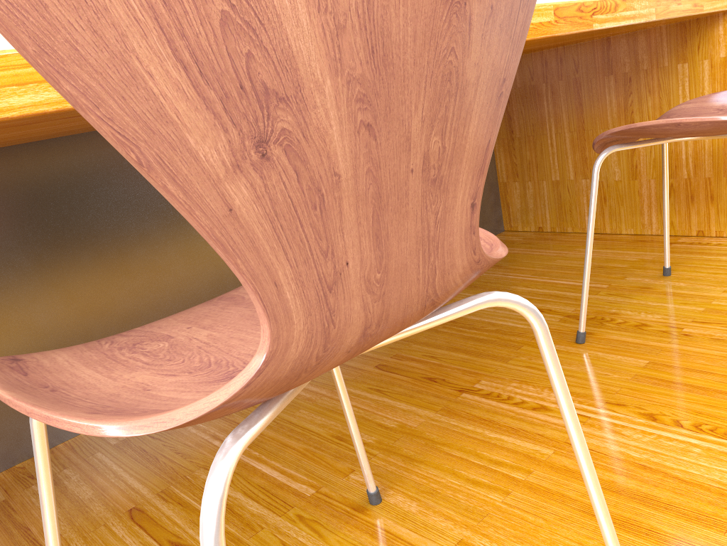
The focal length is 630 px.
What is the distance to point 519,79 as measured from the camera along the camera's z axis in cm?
193

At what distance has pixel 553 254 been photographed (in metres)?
1.79

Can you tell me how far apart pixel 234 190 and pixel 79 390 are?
0.20 m

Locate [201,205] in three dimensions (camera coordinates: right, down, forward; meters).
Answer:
(-0.07, -0.03, 0.28)

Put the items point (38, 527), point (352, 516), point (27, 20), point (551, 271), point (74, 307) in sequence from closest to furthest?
point (27, 20) < point (352, 516) < point (38, 527) < point (74, 307) < point (551, 271)

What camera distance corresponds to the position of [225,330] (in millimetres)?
506

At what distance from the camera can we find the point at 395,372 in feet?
4.05

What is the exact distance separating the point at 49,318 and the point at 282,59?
1065mm

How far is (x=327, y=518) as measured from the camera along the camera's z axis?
842mm

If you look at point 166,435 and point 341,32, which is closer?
point 341,32

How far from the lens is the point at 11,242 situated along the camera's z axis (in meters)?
1.13

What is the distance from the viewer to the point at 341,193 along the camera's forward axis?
333 mm

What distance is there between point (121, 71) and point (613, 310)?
4.14 feet

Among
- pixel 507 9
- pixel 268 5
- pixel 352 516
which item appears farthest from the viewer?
pixel 352 516

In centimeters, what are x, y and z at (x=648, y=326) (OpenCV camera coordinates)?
(55, 10, 122)

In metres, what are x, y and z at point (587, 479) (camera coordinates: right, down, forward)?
(0.19, 0.18, 0.54)

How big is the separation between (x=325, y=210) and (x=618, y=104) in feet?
5.38

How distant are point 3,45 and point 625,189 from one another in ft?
29.8

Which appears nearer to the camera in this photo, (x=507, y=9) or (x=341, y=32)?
(x=341, y=32)

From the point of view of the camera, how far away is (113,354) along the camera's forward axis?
486 mm

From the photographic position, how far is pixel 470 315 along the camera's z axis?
1456 millimetres

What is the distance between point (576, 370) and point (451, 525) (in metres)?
0.44

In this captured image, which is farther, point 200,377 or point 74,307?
point 74,307
